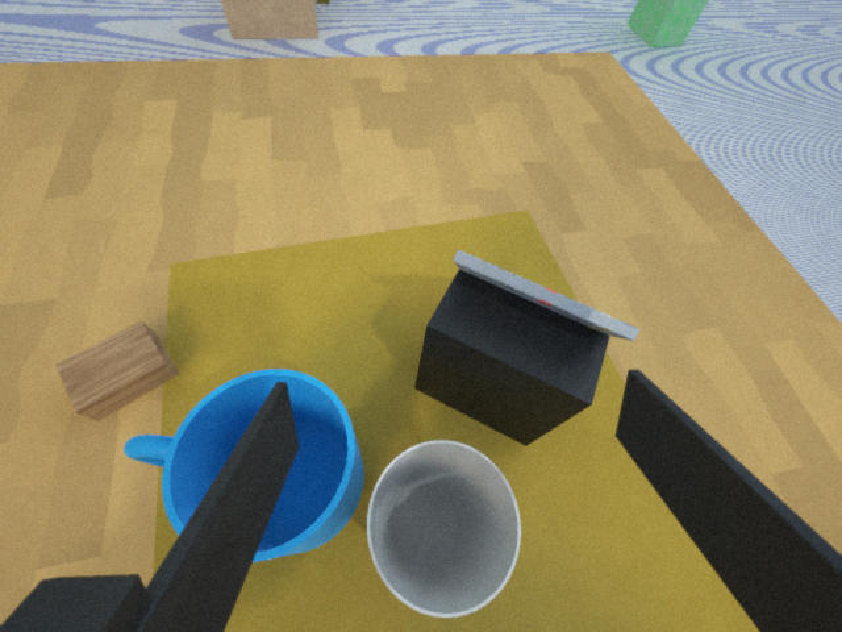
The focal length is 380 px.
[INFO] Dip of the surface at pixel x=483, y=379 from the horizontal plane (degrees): 90 degrees
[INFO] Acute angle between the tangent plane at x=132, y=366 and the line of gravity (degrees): 90 degrees
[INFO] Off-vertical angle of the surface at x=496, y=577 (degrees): 2 degrees
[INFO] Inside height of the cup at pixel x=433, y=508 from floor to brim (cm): 9.1 cm
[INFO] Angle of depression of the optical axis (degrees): 59 degrees
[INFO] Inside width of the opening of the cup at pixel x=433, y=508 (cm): 5.8 cm
